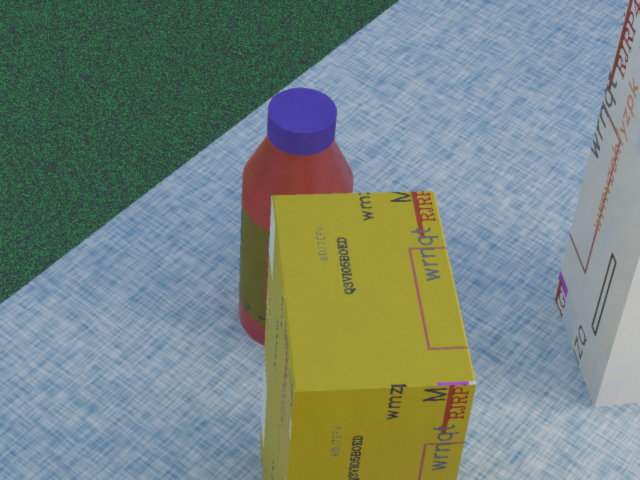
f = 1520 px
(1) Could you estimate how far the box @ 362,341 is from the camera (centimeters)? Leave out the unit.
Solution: 53.0
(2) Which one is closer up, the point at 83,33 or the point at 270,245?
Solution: point at 270,245
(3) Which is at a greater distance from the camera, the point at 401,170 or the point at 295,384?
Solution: point at 401,170
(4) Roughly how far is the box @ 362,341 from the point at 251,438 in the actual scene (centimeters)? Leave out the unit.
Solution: 18.1
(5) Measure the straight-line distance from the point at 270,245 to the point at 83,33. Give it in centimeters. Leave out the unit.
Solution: 175.4
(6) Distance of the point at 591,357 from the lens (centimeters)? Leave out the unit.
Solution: 71.8
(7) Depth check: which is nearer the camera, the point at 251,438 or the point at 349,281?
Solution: point at 349,281
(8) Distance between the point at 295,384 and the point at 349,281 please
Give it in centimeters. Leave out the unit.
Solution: 5.2
